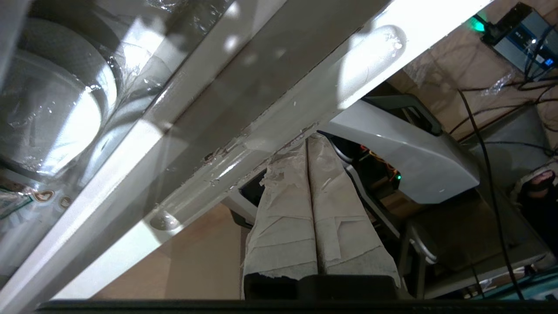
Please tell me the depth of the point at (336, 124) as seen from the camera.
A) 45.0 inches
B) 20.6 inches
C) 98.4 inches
B
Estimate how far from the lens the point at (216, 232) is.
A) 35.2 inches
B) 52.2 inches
B
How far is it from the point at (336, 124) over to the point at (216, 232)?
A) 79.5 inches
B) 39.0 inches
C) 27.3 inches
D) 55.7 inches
B
